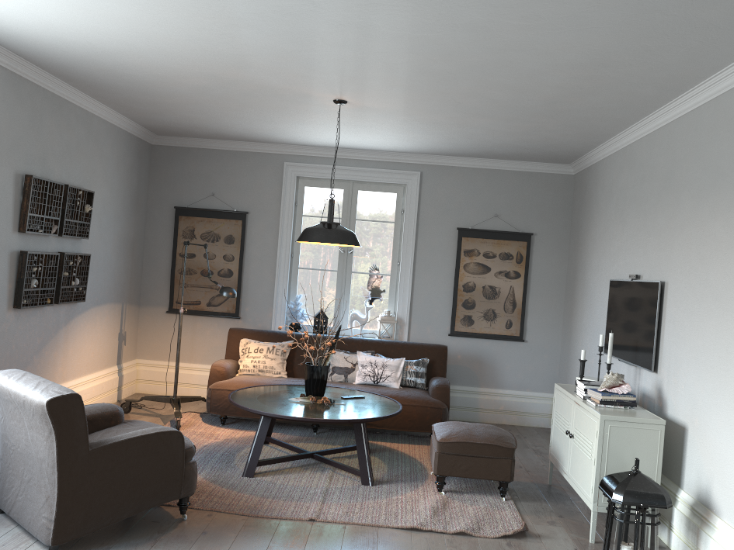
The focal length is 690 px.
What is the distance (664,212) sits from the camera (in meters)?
4.64

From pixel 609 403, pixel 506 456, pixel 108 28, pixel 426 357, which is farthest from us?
pixel 426 357

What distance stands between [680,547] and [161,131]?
19.0 feet

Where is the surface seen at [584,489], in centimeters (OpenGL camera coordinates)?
(133, -132, -420)

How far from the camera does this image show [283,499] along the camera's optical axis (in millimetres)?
4335

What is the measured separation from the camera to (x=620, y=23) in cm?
322

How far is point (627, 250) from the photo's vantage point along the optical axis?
533 cm

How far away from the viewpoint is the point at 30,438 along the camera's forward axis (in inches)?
137

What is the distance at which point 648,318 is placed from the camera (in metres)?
4.68

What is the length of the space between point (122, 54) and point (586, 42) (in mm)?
2815

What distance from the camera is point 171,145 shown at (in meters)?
7.33

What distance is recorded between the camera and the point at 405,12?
130 inches

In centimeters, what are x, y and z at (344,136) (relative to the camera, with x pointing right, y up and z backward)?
(-21, 131, -654)

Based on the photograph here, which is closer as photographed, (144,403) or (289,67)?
(289,67)

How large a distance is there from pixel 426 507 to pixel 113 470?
74.9 inches

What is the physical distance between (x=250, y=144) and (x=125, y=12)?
363cm

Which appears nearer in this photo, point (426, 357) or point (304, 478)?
point (304, 478)

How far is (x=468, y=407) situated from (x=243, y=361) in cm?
240

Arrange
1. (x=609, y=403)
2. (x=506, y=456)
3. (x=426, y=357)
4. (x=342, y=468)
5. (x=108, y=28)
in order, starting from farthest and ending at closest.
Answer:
1. (x=426, y=357)
2. (x=342, y=468)
3. (x=506, y=456)
4. (x=609, y=403)
5. (x=108, y=28)

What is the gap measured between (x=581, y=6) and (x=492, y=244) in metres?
4.20

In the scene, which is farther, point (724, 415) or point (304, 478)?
point (304, 478)

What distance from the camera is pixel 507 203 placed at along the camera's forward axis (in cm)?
719

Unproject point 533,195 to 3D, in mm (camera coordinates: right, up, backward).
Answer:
(1741, 834, -7179)
